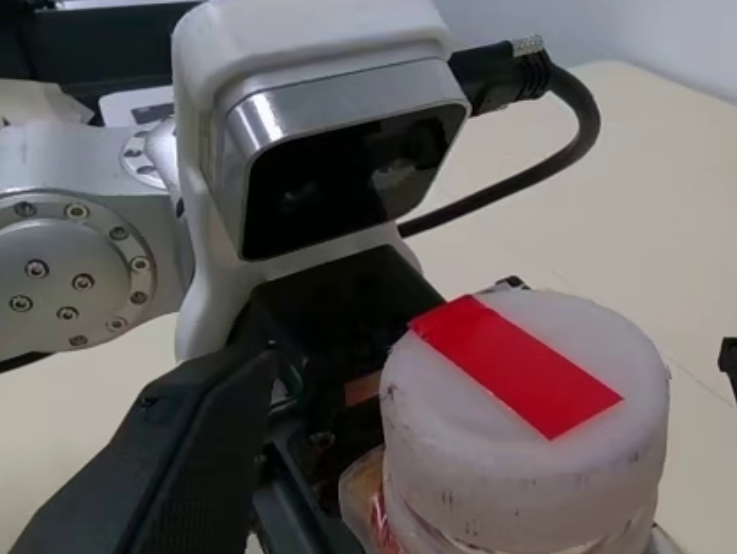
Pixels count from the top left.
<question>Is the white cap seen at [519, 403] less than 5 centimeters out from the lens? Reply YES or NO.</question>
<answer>NO</answer>
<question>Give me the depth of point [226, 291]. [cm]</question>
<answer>17 centimeters, roughly.</answer>
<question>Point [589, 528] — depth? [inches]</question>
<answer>Depth: 3 inches.</answer>
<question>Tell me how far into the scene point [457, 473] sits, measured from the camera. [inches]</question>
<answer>The camera is 3 inches from point [457, 473].</answer>
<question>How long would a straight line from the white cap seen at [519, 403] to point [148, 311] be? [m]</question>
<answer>It comes to 0.16 meters.</answer>
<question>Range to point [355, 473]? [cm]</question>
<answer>It's roughly 13 centimeters from the lens.</answer>
